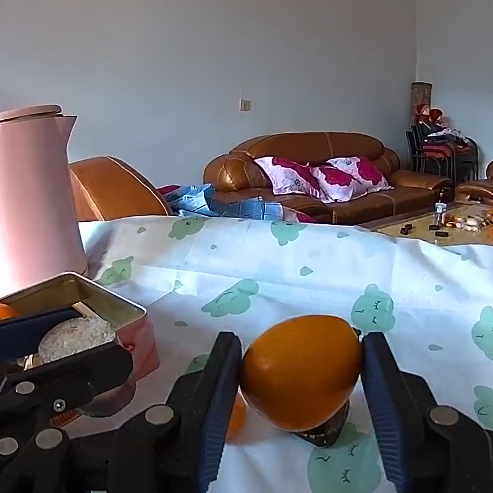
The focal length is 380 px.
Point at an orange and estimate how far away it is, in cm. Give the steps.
Position in the image: (300, 370)
Opposite edges: (243, 356), (353, 389)
Span in the image = √((353 − 243)² + (389 − 356)²) = 115 px
Actual span ≈ 3.5 cm
Distance from the camera = focal length × actual span ÷ span in the image = 380 × 3.5 ÷ 115 = 11.6 cm
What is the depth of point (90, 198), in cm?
125.3
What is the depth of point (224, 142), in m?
2.893
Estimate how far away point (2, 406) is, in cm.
7.9
